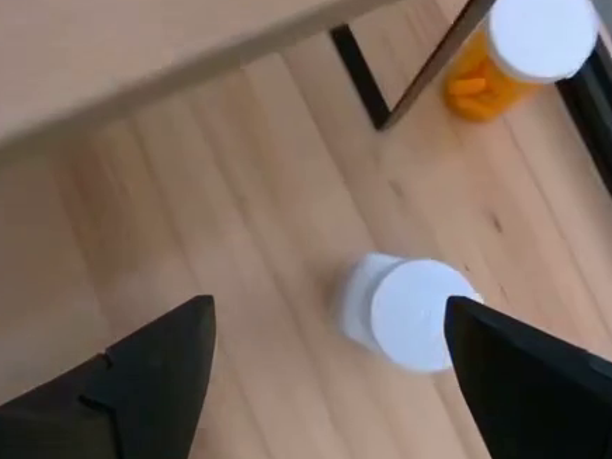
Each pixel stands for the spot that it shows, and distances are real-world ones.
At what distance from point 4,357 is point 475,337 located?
0.784 feet

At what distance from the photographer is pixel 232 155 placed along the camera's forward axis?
0.25 meters

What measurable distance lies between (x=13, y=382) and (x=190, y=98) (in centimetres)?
17.6

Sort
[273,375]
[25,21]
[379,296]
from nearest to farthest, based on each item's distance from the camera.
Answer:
[25,21] → [379,296] → [273,375]

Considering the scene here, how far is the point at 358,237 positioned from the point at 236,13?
0.16 m

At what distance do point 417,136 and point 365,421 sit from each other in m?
0.15

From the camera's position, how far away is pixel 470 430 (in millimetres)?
241

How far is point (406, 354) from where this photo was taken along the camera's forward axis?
0.16 metres

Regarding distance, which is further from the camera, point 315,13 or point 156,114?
point 156,114

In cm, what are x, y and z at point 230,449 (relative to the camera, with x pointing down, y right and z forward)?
(11.3, -3.9, 23.2)

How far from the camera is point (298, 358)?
239 millimetres

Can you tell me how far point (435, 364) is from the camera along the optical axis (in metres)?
0.17

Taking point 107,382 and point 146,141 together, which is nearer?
point 107,382

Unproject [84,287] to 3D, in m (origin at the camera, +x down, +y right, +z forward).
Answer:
(0.030, -0.117, 0.236)

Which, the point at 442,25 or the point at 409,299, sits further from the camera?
the point at 442,25

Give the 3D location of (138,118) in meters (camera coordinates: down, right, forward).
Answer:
(-0.060, -0.092, 0.246)

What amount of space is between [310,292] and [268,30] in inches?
6.21

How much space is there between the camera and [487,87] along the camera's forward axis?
8.75 inches

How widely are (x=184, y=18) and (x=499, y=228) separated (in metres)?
0.20

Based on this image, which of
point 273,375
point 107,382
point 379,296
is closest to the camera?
point 107,382

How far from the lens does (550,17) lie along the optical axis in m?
0.19

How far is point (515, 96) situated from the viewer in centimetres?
22.1

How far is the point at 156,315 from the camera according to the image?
0.777 feet
